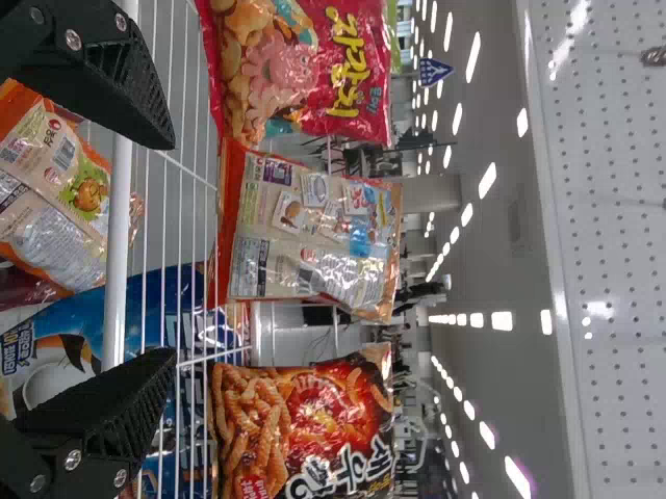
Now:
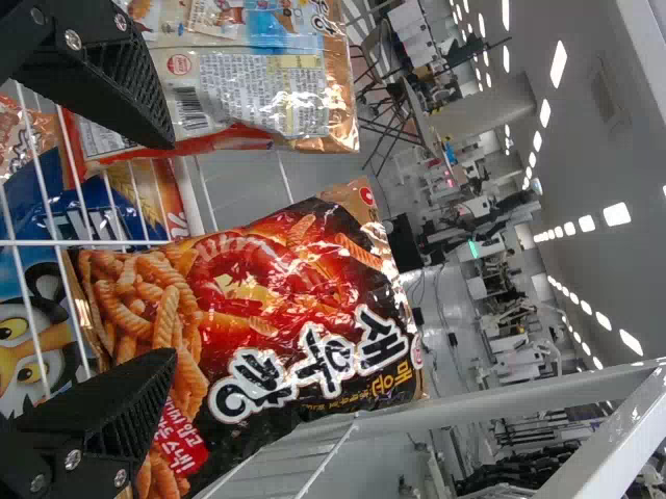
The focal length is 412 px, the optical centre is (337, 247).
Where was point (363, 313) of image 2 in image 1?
[375, 440]
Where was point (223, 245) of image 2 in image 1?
[310, 383]
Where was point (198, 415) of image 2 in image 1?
[277, 495]
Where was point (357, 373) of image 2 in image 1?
[365, 479]
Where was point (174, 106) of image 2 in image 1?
[295, 277]
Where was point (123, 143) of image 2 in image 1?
[256, 293]
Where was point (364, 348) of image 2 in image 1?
[371, 463]
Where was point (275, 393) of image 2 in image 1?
[324, 488]
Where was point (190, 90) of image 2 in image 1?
[309, 272]
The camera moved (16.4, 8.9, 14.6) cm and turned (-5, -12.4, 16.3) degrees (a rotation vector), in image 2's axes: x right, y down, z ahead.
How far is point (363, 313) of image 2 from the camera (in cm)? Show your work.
Match in image 1: (375, 440)
Lens distortion: small
Without the rotation = (375, 440) rotated by (5, 12.4, -16.3) degrees = (514, 376)
Shift in x = 514 - 363 = 151 px
Pixels from centre = 514 - 337 = 177 px
Depth = (focal length * move right - pixels from centre * move ahead) / shift = (412 * 16.4 - 177 * 14.6) / 151 = (6756.8 - 2584.2) / 151 = 4172.6 / 151 = 27.6 cm
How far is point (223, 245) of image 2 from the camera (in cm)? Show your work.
Match in image 1: (310, 383)
Lens distortion: small
Without the rotation = (310, 383) rotated by (5, 12.4, -16.3) degrees = (432, 336)
Shift in x = 432 - 223 = 209 px
Pixels from centre = 432 - 337 = 95 px
Depth = (focal length * move right - pixels from centre * move ahead) / shift = (412 * 16.4 - 95 * 14.6) / 209 = (6756.8 - 1387) / 209 = 5369.8 / 209 = 25.7 cm
